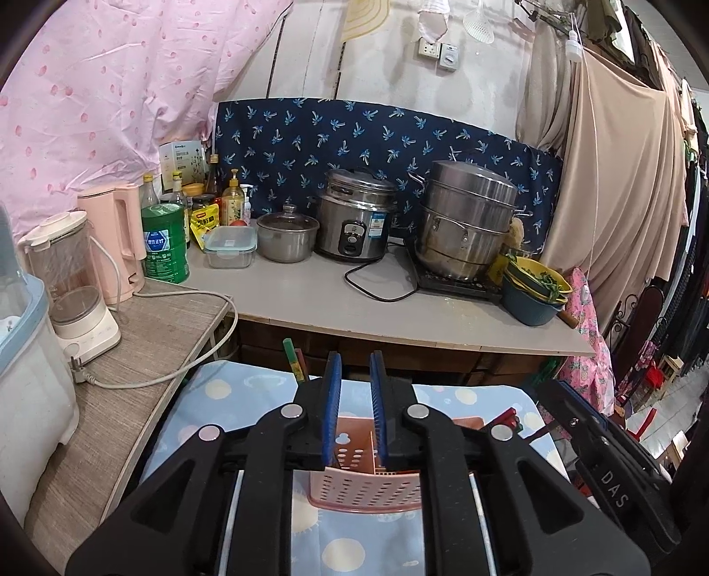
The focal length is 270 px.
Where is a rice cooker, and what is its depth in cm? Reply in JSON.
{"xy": [358, 204], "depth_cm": 73.9}
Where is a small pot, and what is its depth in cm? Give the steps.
Location: (286, 235)
Edge pixels: (278, 261), (292, 204)
Apparent span = √((292 − 278)² + (261 − 204)²) = 59 px
Real span ≈ 17.0 cm
Distance = focal length × real span ÷ apparent span = 270 × 17.0 ÷ 59 = 77.8 cm
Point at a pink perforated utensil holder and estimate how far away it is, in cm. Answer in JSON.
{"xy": [355, 487], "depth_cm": 21.5}
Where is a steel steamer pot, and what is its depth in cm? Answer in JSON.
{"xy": [469, 203], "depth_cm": 63.8}
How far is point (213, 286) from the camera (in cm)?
59.7
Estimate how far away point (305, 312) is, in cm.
58.1
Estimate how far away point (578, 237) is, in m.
0.846
